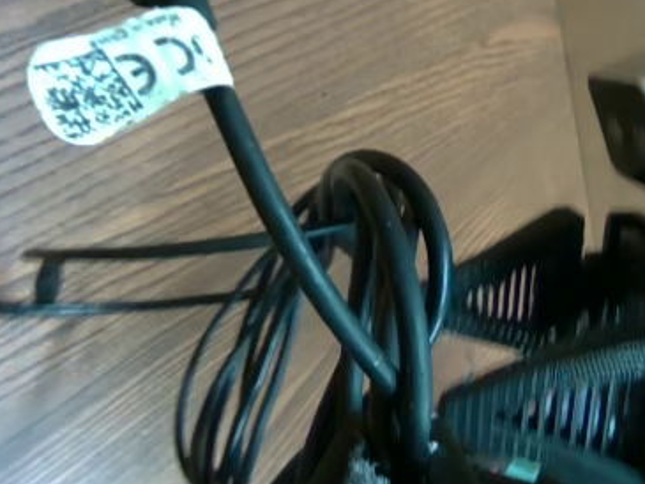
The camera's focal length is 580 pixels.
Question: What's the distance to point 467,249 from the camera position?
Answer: 60.4 centimetres

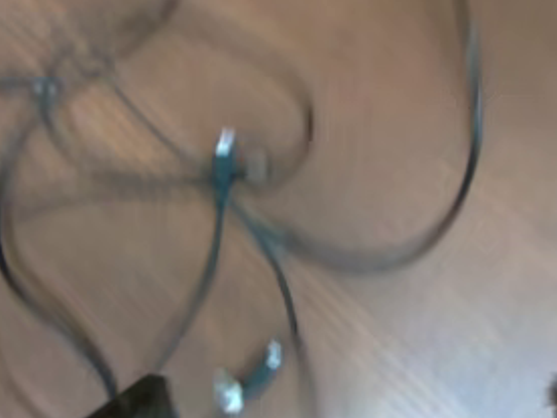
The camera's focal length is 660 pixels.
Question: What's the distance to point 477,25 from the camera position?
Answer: 44.4 centimetres

